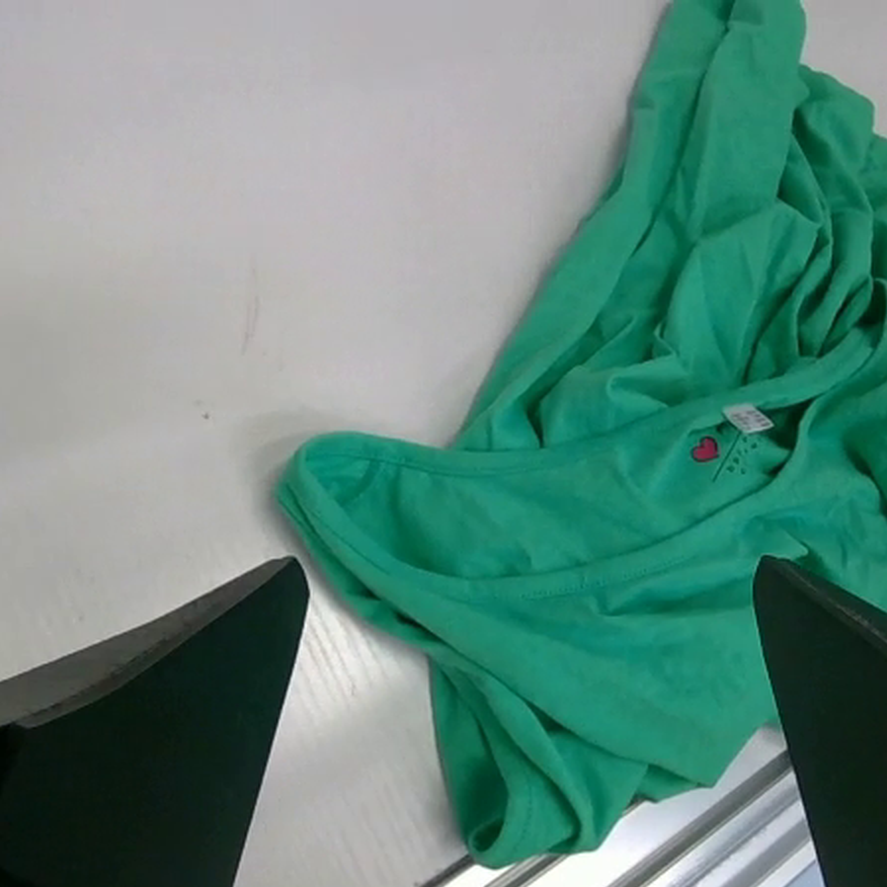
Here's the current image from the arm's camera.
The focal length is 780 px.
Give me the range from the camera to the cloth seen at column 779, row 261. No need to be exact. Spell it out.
Forty centimetres
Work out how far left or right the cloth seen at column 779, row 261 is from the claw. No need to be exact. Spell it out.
Thirteen centimetres to the right
